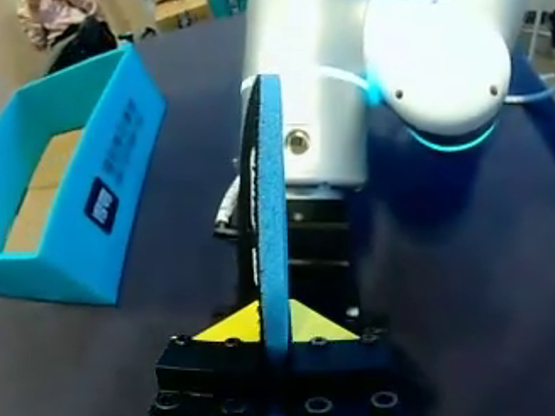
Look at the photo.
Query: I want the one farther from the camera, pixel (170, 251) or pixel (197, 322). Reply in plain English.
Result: Pixel (170, 251), by depth.
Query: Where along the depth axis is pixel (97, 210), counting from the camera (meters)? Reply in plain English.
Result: 0.394 metres, roughly.
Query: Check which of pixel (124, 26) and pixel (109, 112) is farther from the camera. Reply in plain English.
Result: The farther one is pixel (124, 26).
